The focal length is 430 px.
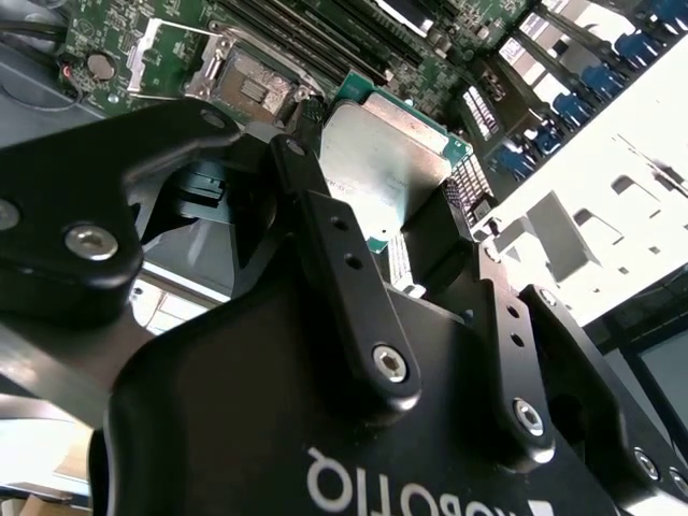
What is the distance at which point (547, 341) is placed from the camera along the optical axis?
0.12m

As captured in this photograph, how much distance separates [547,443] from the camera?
0.07 meters

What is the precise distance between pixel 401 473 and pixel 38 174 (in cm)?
7.5

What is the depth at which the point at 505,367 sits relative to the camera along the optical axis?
0.279ft

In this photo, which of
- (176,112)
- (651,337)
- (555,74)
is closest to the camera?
(176,112)

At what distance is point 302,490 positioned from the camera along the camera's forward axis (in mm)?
57

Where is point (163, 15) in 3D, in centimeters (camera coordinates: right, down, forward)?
(-13.3, -18.1, 31.6)

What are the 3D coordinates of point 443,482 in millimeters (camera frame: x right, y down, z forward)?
(16, 36, 68)

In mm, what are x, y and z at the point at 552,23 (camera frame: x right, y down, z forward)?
(138, -153, 277)

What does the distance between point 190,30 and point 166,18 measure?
0.02 meters

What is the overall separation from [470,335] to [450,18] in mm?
294

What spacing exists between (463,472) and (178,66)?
0.36m

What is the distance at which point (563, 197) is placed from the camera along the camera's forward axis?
0.43 metres

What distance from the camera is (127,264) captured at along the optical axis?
6.5cm

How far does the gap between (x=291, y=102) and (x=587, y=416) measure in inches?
12.63

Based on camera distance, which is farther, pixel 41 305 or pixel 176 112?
pixel 176 112

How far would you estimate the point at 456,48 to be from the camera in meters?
0.33

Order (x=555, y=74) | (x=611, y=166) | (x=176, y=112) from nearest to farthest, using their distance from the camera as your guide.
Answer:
(x=176, y=112)
(x=555, y=74)
(x=611, y=166)

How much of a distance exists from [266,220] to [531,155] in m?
0.21

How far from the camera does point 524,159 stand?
0.26 m

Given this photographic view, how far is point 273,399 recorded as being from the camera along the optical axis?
65mm

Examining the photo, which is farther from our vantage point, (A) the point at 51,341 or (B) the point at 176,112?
(B) the point at 176,112

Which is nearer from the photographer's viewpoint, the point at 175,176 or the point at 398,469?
the point at 398,469
